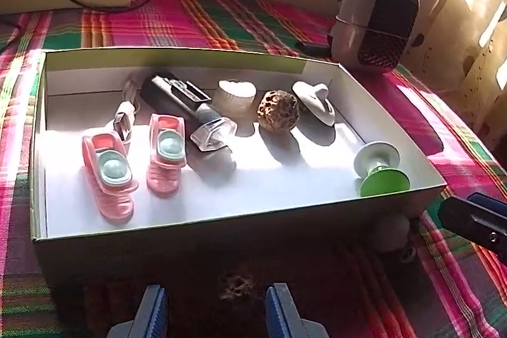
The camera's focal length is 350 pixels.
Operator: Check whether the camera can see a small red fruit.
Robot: nope
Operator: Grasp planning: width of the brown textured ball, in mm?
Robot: 28 millimetres
